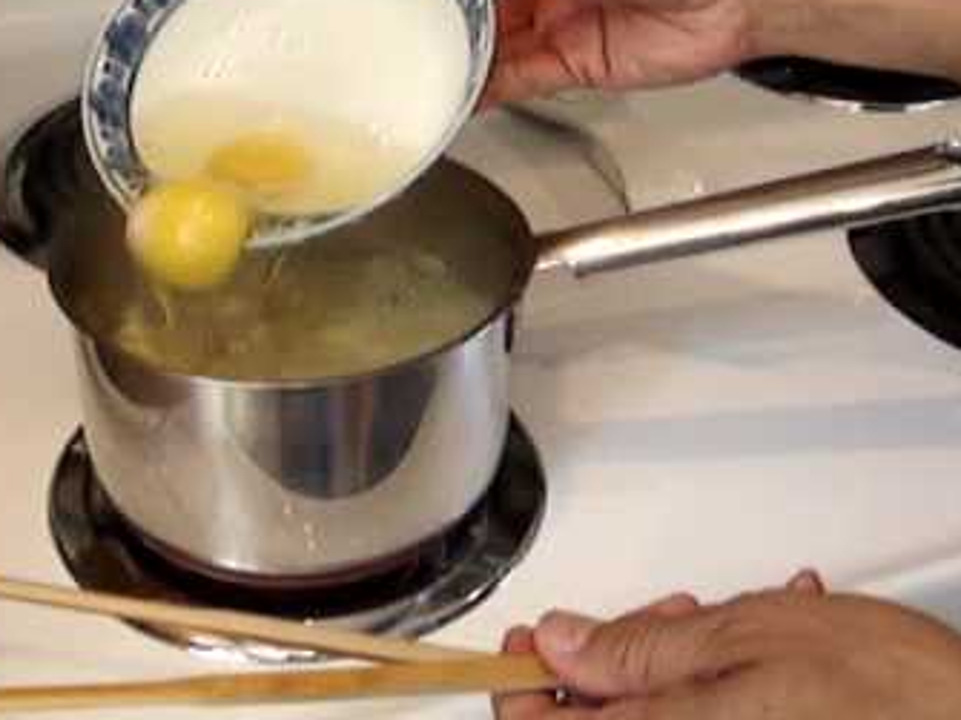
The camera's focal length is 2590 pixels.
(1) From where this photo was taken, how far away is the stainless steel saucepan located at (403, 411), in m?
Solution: 0.899 m
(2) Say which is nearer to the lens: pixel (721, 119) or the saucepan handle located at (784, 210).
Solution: the saucepan handle located at (784, 210)
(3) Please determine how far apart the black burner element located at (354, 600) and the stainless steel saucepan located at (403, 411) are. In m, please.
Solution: 0.085 m
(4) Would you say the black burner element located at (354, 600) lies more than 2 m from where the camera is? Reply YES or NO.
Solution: NO
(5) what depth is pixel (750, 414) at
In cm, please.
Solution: 102.6 cm
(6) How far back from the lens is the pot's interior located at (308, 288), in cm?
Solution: 101.8 cm
